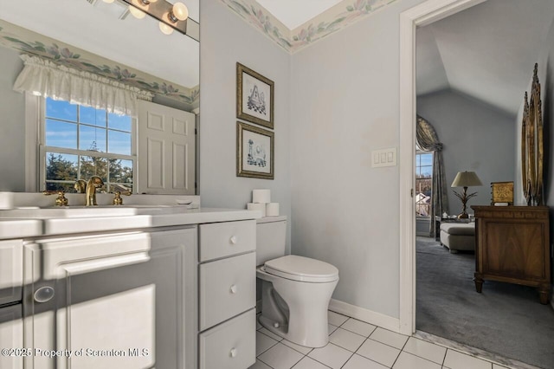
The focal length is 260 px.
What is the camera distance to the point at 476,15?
2.40m

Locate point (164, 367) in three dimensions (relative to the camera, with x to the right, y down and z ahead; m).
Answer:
(-0.41, 0.67, 0.93)

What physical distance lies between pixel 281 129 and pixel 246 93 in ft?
1.59

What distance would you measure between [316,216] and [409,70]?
4.14 ft

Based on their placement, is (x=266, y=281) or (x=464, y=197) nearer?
(x=266, y=281)

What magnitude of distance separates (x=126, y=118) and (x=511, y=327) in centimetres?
275

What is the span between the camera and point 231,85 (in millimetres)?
1893

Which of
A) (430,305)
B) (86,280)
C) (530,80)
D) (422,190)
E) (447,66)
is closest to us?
(86,280)

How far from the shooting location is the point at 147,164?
57.9 inches

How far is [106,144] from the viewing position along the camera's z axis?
1311mm

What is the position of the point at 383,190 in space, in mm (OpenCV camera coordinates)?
(753, 46, 1800)

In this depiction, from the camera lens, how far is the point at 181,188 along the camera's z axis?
160 centimetres

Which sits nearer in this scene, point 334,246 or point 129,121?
point 129,121

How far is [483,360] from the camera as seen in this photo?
1.39 metres

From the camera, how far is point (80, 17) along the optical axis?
4.04 ft

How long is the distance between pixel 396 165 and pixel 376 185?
20 centimetres

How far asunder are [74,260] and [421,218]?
20.6 feet

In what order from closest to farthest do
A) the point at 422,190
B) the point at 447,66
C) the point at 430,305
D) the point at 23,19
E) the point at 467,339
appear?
the point at 23,19 < the point at 467,339 < the point at 430,305 < the point at 447,66 < the point at 422,190

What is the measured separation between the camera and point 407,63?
169 cm

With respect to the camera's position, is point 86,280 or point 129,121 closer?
point 86,280

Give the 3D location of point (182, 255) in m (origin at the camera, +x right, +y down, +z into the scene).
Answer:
(-0.37, 0.28, 0.99)

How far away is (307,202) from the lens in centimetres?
224

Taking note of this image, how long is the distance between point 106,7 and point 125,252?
1293 millimetres
